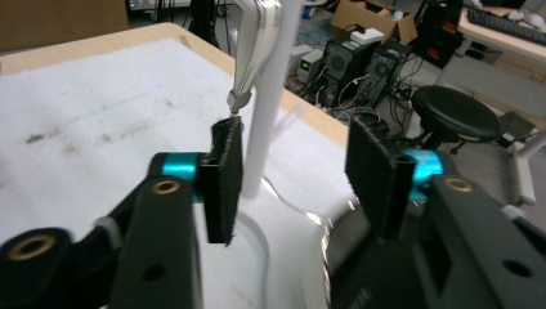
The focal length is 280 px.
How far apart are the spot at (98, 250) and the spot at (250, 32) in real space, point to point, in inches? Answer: 6 inches
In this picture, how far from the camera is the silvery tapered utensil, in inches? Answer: 7 inches
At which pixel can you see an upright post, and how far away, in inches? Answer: (274, 97), 9 inches
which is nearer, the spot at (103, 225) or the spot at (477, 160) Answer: The spot at (103, 225)
